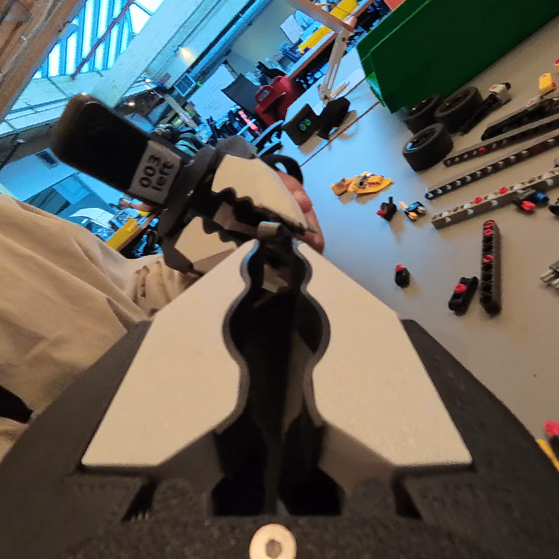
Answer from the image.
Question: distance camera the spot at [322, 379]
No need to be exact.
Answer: 8 centimeters

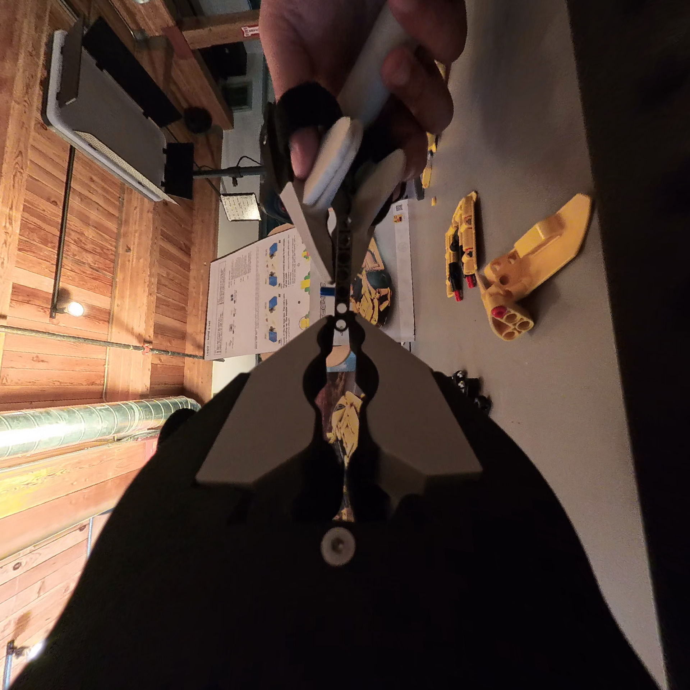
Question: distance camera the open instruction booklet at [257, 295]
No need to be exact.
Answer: 70 centimeters

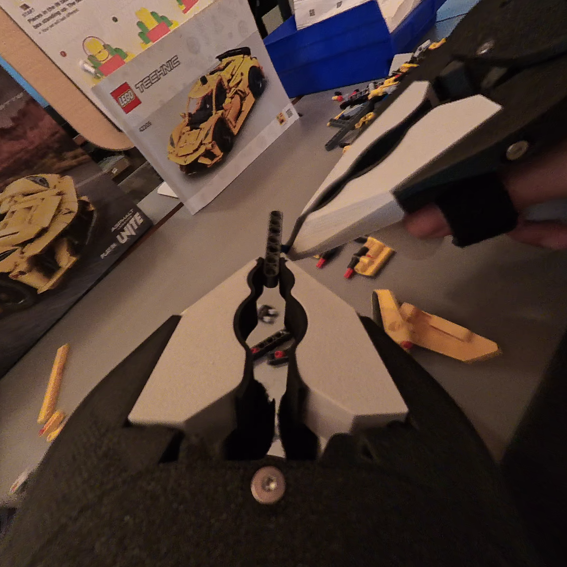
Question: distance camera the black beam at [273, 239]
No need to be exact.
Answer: 15 centimeters

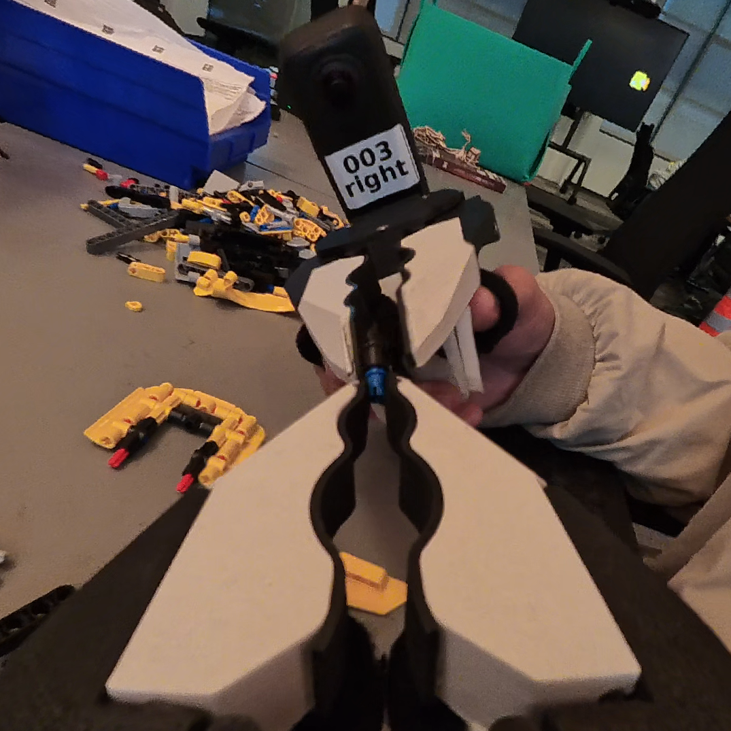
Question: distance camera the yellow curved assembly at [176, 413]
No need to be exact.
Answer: 28 centimeters

